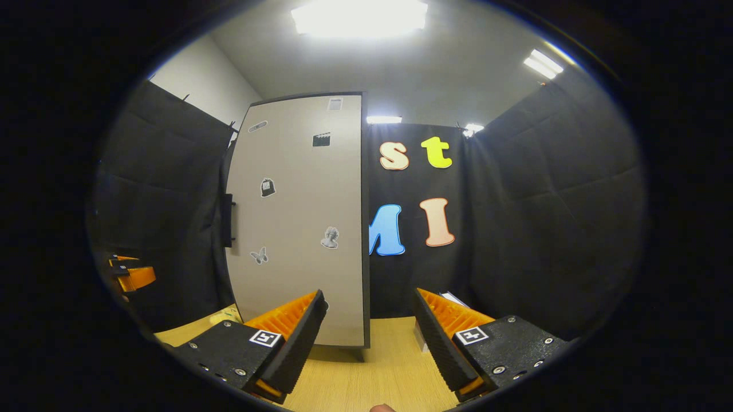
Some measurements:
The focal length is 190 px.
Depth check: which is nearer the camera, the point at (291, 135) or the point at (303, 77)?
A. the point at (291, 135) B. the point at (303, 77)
A.
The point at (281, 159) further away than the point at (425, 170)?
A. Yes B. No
B.
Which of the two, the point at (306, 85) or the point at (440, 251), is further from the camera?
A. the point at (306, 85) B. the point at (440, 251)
A.
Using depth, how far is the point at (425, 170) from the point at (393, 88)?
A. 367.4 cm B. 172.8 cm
B.
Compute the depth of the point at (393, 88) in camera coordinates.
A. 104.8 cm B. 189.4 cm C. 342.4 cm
B.
